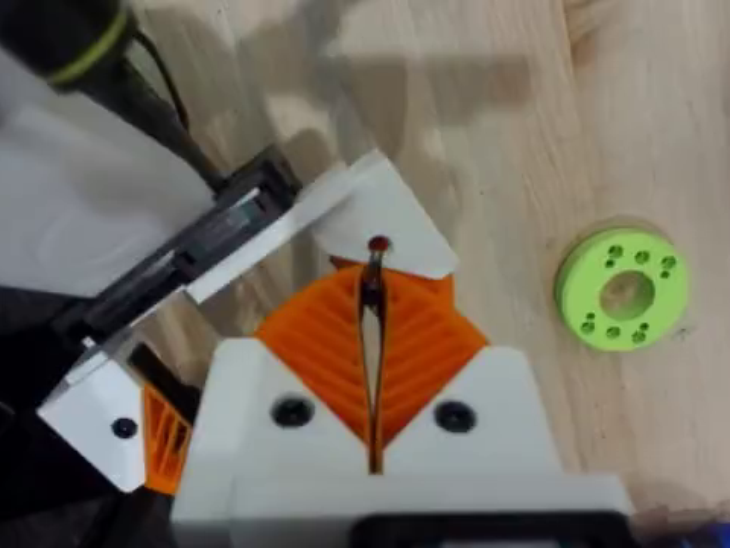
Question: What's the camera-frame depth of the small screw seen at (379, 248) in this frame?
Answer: Its depth is about 8.2 inches.

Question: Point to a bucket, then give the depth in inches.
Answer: There isn't a bucket in this view.

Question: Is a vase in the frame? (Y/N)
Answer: N

